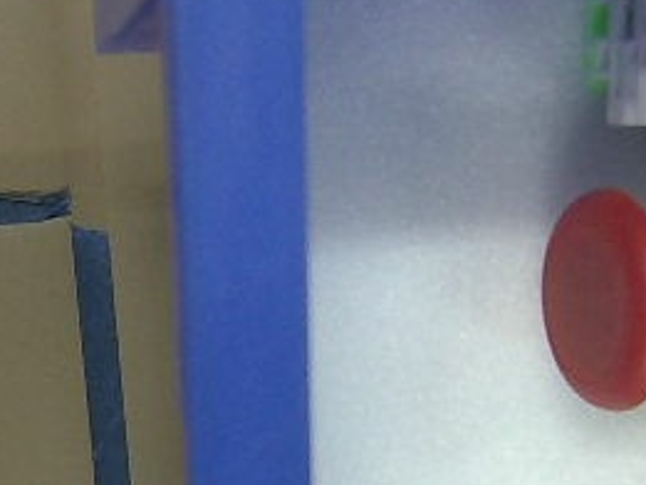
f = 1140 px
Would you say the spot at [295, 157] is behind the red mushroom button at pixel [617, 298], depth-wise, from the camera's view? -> no
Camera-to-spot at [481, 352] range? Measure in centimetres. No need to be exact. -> approx. 31 centimetres
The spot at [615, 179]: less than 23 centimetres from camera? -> no
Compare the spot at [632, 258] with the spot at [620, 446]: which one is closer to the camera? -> the spot at [632, 258]
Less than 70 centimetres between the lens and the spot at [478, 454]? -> yes
